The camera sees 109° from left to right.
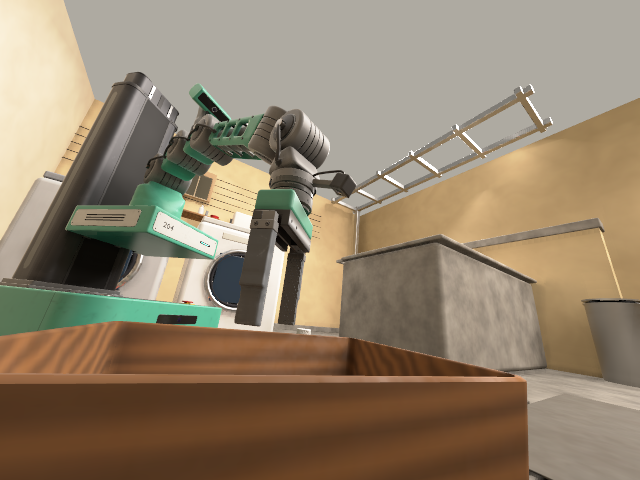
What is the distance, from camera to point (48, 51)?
7.155 ft

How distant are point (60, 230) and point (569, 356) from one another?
3605 millimetres

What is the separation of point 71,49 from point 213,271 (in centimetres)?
311.2

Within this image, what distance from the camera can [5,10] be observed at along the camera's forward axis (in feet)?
5.522

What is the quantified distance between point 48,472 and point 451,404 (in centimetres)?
22.0

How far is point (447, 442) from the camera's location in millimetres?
162

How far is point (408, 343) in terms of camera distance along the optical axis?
151.2cm

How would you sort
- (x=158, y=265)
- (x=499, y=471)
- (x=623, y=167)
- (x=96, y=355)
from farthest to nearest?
1. (x=623, y=167)
2. (x=158, y=265)
3. (x=96, y=355)
4. (x=499, y=471)

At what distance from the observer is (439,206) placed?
4.308m

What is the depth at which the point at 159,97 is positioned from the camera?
0.950 metres

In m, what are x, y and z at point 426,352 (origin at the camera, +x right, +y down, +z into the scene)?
(0.651, 0.688, 1.401)

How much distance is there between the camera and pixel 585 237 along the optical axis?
2.260 m

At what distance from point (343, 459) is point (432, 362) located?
0.718 feet

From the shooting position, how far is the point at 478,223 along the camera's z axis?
3661 mm

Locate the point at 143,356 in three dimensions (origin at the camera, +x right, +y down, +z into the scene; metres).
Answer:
(-0.263, 0.173, 0.341)

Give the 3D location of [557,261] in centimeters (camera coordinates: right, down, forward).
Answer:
(246.6, 22.3, 238.0)

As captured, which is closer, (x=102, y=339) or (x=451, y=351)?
(x=102, y=339)

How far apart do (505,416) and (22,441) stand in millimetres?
293

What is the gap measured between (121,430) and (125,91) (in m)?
1.144

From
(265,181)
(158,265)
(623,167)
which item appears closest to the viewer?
(158,265)

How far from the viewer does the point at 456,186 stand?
4131 mm

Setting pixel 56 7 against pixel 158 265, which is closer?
pixel 158 265
